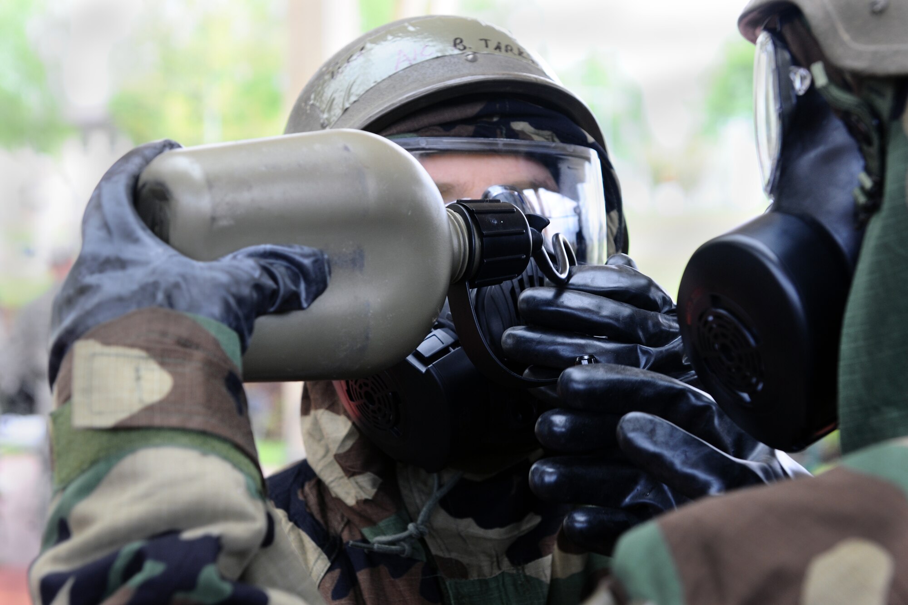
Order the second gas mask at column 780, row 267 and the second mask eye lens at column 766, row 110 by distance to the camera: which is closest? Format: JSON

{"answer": "second gas mask"}

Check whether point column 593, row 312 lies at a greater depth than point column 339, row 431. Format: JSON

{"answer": false}

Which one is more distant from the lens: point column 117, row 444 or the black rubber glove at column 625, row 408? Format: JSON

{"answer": "black rubber glove at column 625, row 408"}

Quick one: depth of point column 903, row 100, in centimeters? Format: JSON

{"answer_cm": 55.0}

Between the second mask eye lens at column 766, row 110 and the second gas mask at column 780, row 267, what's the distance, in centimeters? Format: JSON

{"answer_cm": 13.8}

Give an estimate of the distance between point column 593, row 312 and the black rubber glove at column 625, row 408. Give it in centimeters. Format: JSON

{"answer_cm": 7.9}

